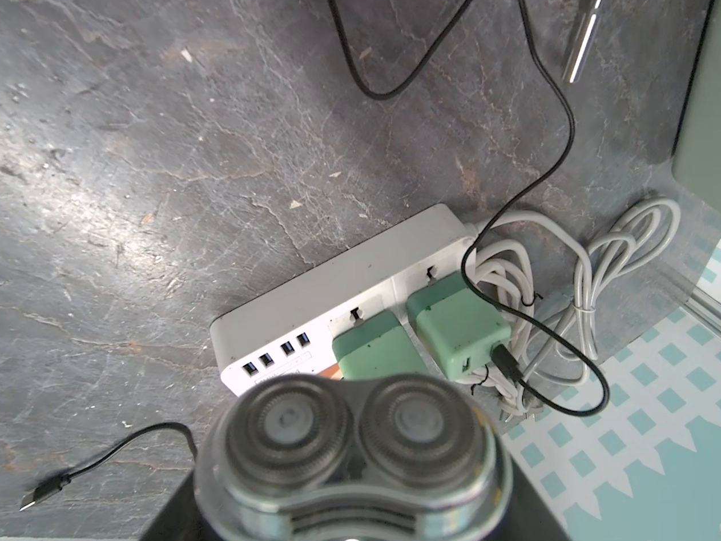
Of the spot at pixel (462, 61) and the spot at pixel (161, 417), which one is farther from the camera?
spot at pixel (161, 417)
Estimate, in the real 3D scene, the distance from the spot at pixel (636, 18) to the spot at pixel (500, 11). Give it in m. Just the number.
0.101
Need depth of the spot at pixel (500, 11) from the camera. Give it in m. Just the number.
0.172
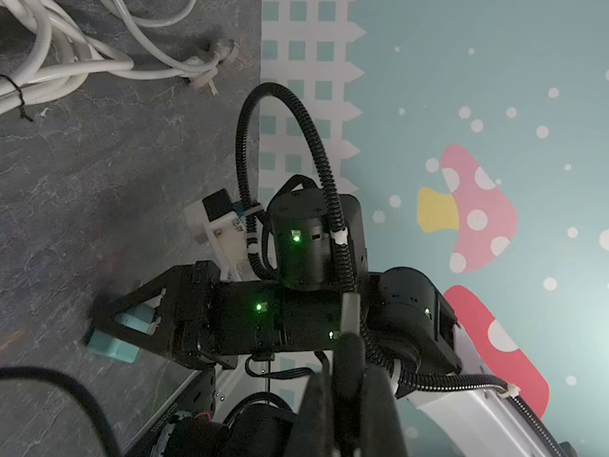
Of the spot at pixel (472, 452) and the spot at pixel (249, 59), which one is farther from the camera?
spot at pixel (249, 59)
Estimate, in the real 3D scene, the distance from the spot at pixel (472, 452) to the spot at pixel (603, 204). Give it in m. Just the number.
0.417
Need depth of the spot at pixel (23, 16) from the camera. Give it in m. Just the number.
0.248
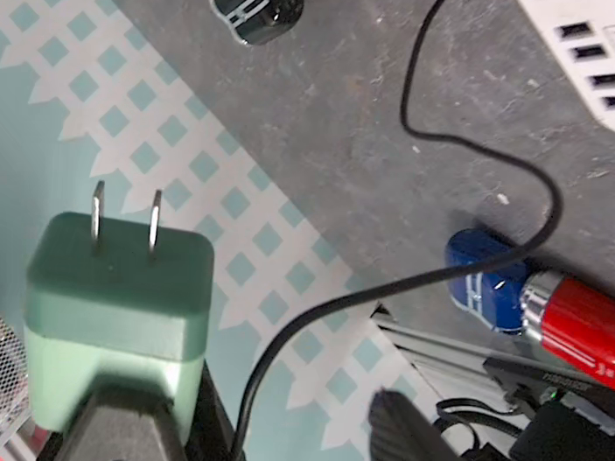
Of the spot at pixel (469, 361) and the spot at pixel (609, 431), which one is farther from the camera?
spot at pixel (469, 361)
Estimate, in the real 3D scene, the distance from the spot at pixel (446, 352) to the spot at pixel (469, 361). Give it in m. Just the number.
0.031
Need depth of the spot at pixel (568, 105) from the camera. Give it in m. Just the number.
0.312
